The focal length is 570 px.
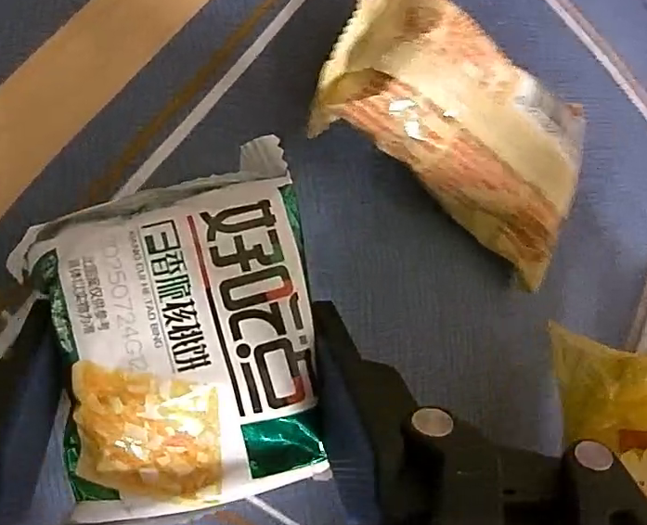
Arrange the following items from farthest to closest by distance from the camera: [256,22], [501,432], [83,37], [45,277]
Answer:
[501,432] → [256,22] → [83,37] → [45,277]

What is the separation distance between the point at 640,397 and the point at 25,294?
0.17 m

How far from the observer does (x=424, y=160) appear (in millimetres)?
152

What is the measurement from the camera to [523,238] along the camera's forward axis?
170 millimetres

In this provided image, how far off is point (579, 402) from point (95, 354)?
13.4 centimetres

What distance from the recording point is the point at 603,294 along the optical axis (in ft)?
0.70

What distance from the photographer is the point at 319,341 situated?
11.1 centimetres

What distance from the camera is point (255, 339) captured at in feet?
0.35

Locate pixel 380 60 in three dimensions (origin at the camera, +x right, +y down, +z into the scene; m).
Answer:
(0.016, -0.051, 0.142)

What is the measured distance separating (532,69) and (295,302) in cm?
15.4

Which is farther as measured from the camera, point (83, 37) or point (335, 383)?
point (83, 37)

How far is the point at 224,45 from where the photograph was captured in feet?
0.50

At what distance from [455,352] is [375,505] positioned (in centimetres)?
10.7

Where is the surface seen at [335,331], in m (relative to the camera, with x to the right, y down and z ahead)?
(0.003, 0.013, 0.111)

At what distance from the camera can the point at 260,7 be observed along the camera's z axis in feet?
0.52

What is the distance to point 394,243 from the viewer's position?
17.2 cm

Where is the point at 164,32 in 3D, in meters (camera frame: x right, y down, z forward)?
(-0.043, -0.065, 0.146)

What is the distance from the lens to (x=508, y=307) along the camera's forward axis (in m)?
0.19

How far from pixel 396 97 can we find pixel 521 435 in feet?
0.42

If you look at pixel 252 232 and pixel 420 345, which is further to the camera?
pixel 420 345

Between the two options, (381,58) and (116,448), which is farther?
(381,58)

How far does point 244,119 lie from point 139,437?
0.302 ft

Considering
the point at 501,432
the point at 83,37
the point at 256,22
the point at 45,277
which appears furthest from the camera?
the point at 501,432
